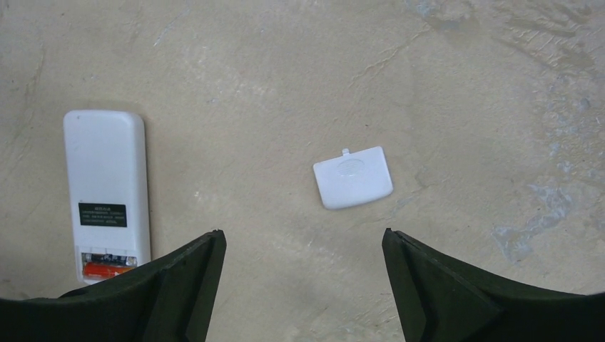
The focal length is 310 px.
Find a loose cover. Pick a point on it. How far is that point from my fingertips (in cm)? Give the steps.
Where the fingertips would meet: pixel (304, 230), depth ~ 14.8 cm
Loose cover: pixel (354, 177), depth ~ 21.1 cm
Forward = object depth - fingertip depth = 21.1 - 14.8 = 6.3 cm
Right of the fingertips ~ 3.3 cm
Down from the fingertips ~ -2.5 cm
Total distance = sqrt(forward**2 + right**2 + down**2) = sqrt(6.3**2 + 3.3**2 + (-2.5)**2) = 7.5 cm
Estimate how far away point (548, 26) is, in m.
0.19
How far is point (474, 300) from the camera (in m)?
0.07
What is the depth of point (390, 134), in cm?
20.9
